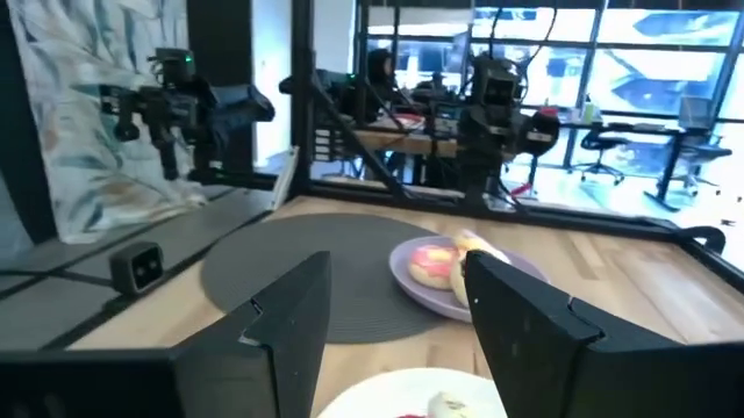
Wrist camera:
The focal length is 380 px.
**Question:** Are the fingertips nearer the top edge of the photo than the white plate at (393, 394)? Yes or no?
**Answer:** yes

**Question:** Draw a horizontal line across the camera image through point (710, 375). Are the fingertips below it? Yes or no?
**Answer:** no

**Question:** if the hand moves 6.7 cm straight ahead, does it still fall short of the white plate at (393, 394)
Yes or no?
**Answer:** yes

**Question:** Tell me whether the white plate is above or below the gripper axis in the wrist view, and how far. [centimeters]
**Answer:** down by 19 cm

